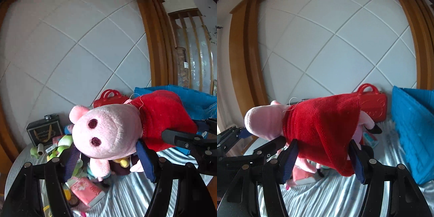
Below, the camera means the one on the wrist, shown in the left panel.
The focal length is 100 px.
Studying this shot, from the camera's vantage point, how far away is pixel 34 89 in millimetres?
618

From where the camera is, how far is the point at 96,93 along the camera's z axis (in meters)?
0.854

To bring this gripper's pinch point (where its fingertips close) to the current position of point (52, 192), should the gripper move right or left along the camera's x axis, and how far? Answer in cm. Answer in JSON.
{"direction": "left", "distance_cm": 3.3}

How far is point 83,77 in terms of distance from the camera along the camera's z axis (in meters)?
0.773

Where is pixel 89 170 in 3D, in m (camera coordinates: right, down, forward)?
(-0.080, 0.257, 0.365)

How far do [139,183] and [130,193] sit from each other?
0.207 ft

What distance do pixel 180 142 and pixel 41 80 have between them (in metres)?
0.830

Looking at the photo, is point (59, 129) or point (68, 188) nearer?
point (68, 188)

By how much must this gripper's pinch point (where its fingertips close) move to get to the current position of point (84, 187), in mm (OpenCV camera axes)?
(-91, 263, 174)

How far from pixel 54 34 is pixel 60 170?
35.29 inches

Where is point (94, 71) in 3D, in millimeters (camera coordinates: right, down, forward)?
(-116, -303, 797)

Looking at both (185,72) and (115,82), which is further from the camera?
(185,72)

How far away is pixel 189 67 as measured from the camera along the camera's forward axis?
45.01 inches

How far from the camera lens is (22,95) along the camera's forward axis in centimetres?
57.6

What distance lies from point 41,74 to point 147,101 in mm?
781

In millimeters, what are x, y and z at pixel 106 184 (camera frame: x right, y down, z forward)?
(-9, 321, 344)

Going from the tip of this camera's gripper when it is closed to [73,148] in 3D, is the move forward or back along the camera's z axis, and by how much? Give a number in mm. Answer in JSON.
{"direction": "back", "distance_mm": 43}

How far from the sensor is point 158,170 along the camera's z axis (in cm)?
6.0

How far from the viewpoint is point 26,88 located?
58.3 centimetres

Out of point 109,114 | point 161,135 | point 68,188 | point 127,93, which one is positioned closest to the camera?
point 109,114

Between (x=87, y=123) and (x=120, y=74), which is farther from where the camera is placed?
(x=120, y=74)

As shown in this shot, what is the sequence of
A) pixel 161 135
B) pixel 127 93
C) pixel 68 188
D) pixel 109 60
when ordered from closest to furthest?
pixel 161 135
pixel 68 188
pixel 109 60
pixel 127 93

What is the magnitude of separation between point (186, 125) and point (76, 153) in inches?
5.31

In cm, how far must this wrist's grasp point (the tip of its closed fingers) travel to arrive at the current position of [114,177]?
37.3

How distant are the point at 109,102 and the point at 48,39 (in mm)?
707

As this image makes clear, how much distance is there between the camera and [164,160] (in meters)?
0.067

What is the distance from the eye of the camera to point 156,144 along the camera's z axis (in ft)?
0.359
